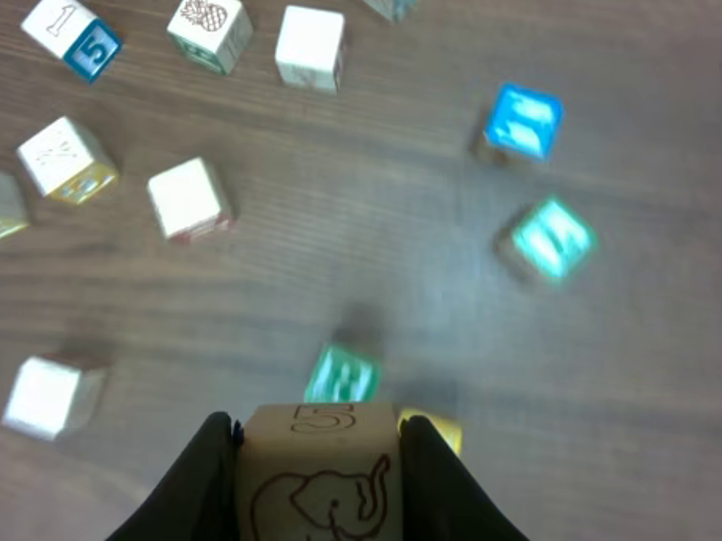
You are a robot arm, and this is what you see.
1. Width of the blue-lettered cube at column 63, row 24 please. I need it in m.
0.030 metres.
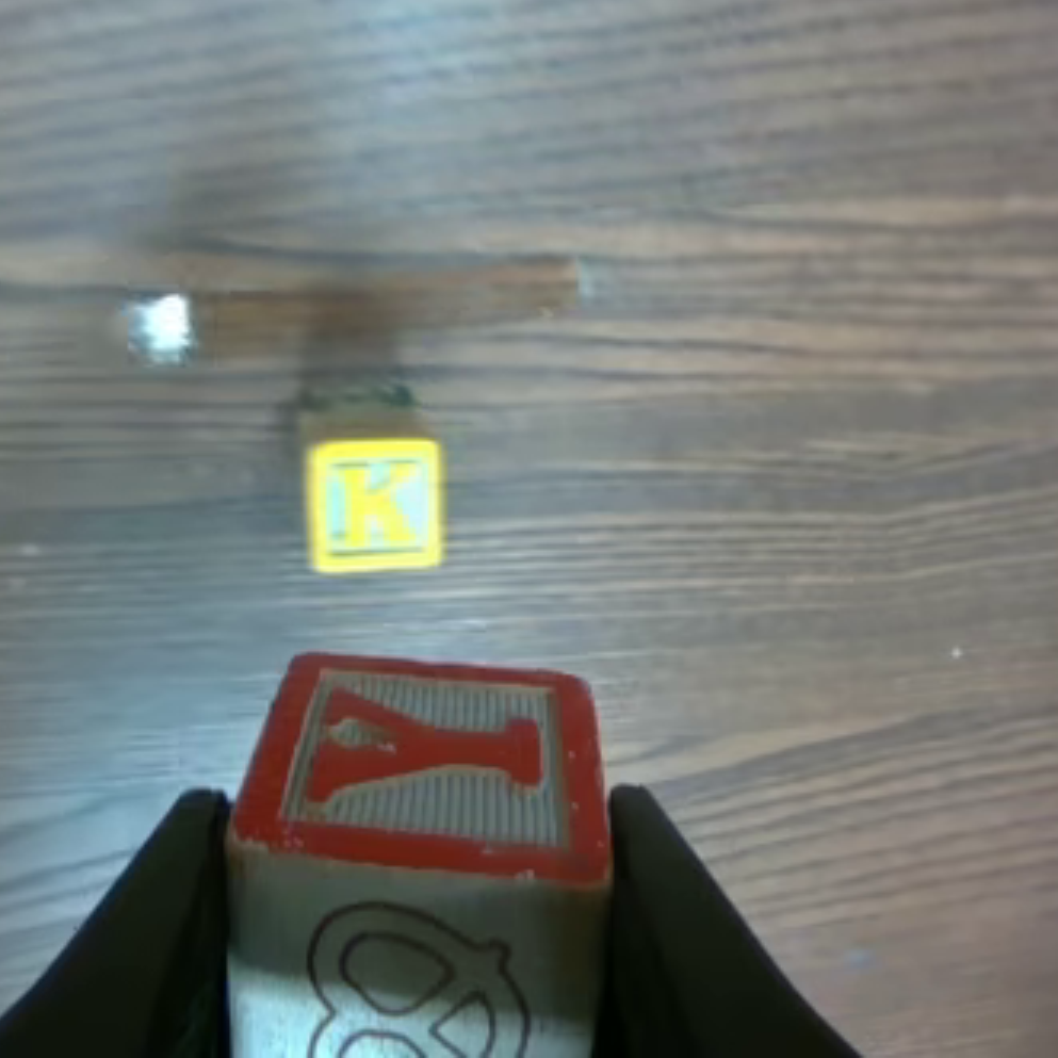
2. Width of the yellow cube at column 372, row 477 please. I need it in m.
0.030 metres.
